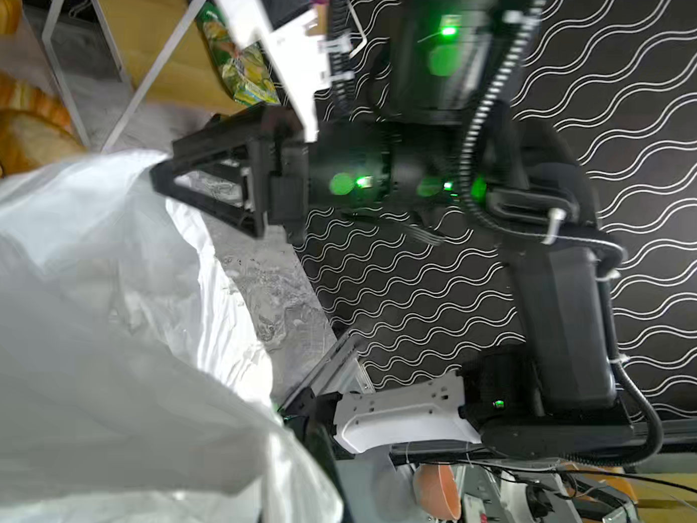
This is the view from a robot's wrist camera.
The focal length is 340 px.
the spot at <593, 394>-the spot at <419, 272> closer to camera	the spot at <593, 394>
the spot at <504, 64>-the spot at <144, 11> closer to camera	the spot at <504, 64>
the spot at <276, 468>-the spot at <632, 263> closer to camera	the spot at <276, 468>
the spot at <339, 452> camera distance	494 mm
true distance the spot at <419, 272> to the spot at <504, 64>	543 mm
